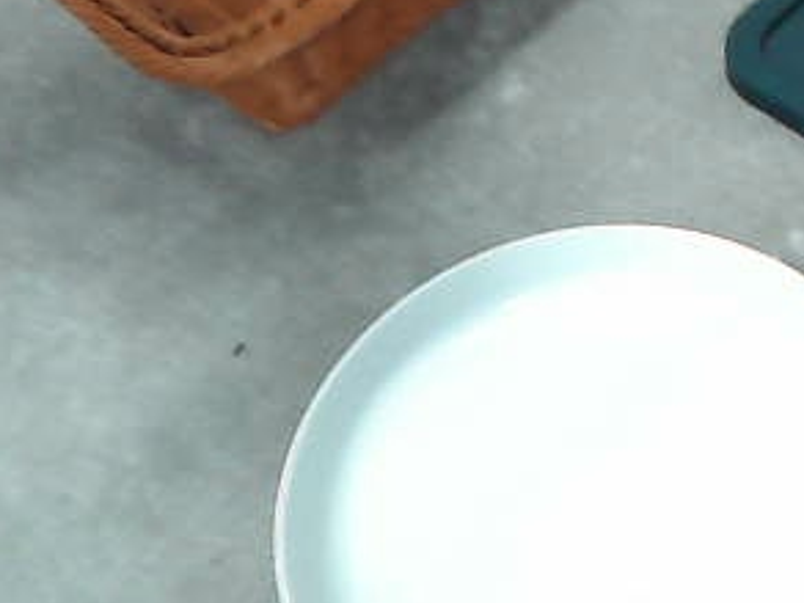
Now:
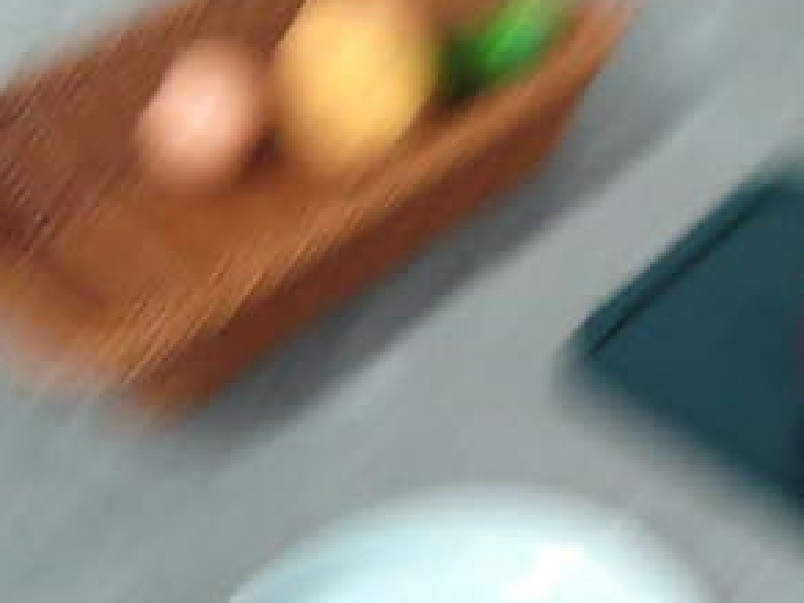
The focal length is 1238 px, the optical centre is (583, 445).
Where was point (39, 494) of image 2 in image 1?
[157, 208]
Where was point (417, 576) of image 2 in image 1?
[566, 301]
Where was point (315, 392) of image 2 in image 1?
[444, 95]
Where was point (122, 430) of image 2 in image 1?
[239, 139]
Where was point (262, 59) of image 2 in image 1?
out of view
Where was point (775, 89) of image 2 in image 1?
out of view
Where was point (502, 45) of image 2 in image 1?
out of view
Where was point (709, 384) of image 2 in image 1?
out of view
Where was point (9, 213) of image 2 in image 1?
out of view
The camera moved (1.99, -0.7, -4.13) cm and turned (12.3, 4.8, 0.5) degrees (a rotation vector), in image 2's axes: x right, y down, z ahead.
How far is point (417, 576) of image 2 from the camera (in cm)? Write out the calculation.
In image 1: (566, 301)
Lens distortion: small
Without the rotation = (566, 301) rotated by (-12.3, -4.8, -0.5) degrees = (462, 569)
Disparity in x = 462 - 417 = 45 px
Pixels from centre = 462 - 583 = -121 px
Depth = (focal length * move right - pixels from centre * move ahead) / disparity = (1238 * 1.99 - (-121) * (-4.13)) / 45 = (2463.62 - 499.73) / 45 = 1963.89 / 45 = 43.6 cm
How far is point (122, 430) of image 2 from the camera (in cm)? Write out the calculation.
In image 1: (239, 139)
Lens distortion: small
Without the rotation = (239, 139) rotated by (-12.3, -4.8, -0.5) degrees = (134, 410)
Disparity in y = 410 - 430 = -20 px
Pixels from centre = 410 - 445 = -35 px
Depth = (focal length * move down - pixels from centre * move ahead) / disparity = (1238 * (-0.7) - (-35) * (-4.13)) / (-20) = (-866.6 - 144.55) / (-20) = -1011.15 / (-20) = 50.6 cm
